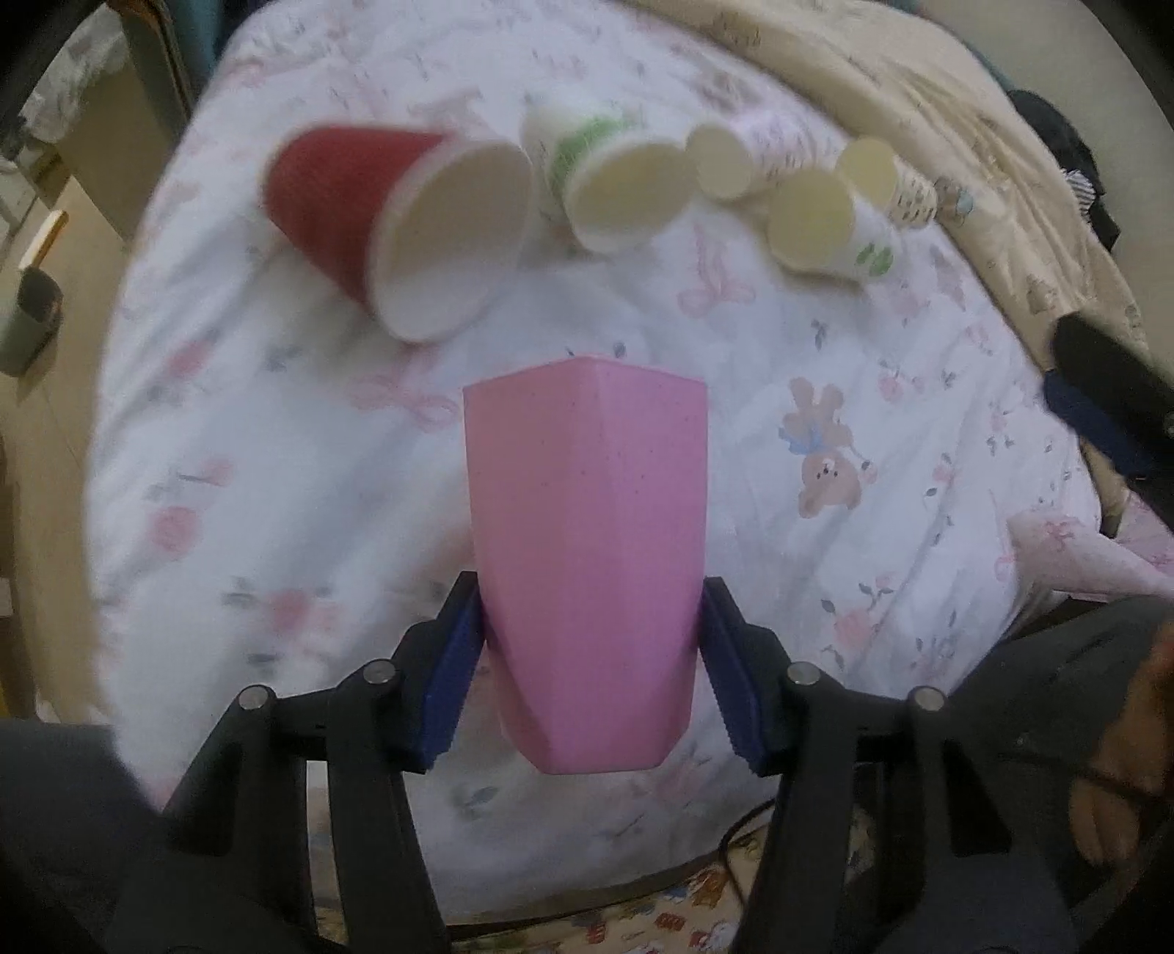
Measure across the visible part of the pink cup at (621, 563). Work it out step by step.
True span ≈ 5.4 cm
Endpoints: (477, 569), (703, 560)
Apparent span = sqrt((703 - 477)^2 + (569 - 560)^2) = 226 px
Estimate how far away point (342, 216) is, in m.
0.121
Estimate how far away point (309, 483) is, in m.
0.148
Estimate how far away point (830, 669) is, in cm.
16.4
